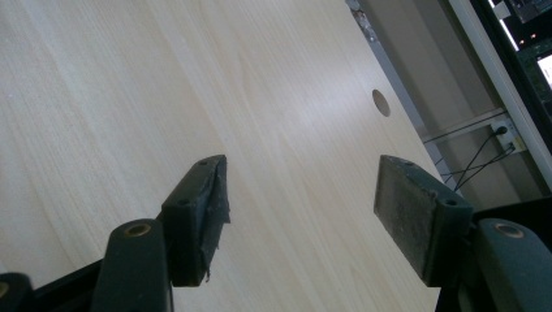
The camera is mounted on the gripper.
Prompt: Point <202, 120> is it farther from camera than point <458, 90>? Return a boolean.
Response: false

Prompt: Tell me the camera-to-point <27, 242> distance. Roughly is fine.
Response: 131 millimetres

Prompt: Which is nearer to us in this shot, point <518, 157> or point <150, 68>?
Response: point <150, 68>

